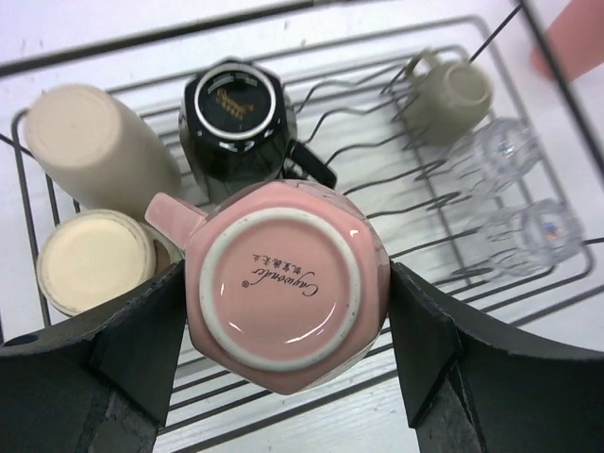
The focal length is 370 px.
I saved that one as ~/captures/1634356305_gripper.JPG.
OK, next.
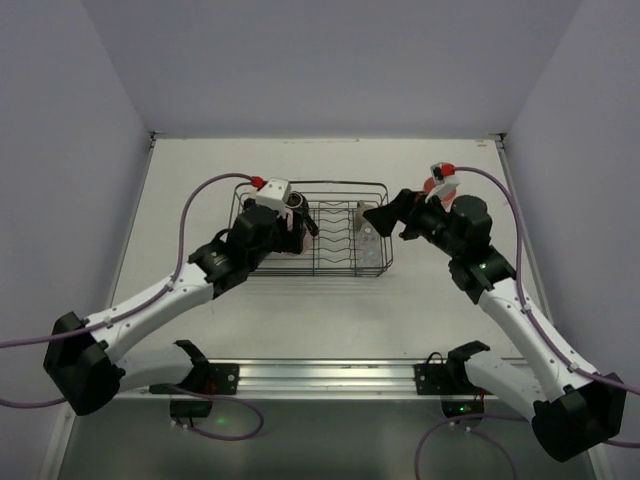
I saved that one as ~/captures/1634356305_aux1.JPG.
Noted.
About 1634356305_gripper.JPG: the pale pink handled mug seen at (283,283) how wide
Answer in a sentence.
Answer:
The width across the pale pink handled mug seen at (283,283) works out to 2.6 inches.
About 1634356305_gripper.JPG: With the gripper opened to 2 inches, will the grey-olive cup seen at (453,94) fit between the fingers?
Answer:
No
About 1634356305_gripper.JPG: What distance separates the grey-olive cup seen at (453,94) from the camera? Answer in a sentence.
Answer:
Looking through the camera, the grey-olive cup seen at (453,94) is about 11.9 inches away.
